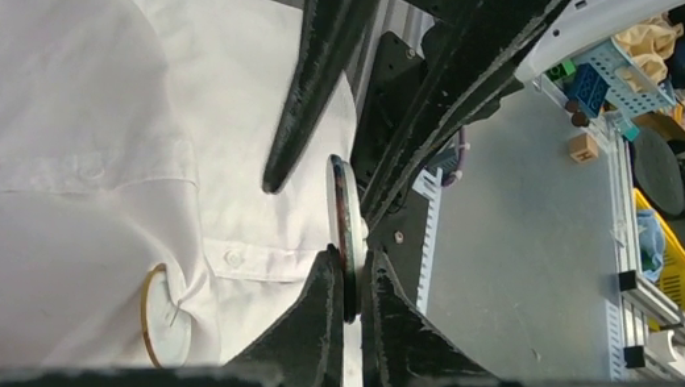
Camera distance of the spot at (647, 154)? 160.8 centimetres.
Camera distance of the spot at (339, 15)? 12.9 centimetres.
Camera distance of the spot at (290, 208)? 45.2 centimetres.
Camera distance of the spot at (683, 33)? 94.2 centimetres.
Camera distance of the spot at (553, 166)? 78.6 centimetres.
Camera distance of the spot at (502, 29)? 12.5 centimetres.
